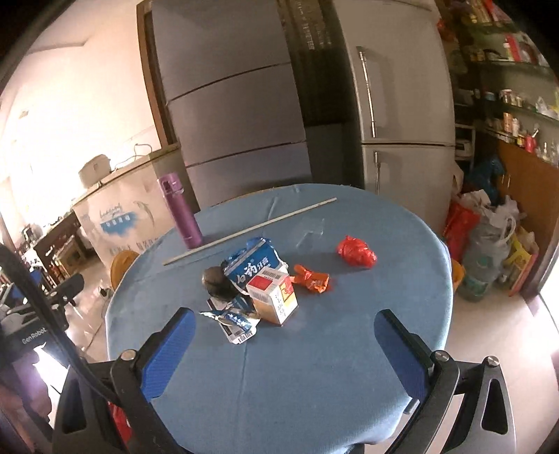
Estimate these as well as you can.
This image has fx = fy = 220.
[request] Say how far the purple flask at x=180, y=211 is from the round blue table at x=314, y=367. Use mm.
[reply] 501 mm
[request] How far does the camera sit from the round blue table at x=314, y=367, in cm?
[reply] 26.6 cm
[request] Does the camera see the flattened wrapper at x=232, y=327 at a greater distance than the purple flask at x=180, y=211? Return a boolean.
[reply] false
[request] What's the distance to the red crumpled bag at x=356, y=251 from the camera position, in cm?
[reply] 40.0 cm
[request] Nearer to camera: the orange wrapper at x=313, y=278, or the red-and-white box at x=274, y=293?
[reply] the red-and-white box
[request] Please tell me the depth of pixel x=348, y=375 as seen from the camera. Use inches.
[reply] 9.6 in
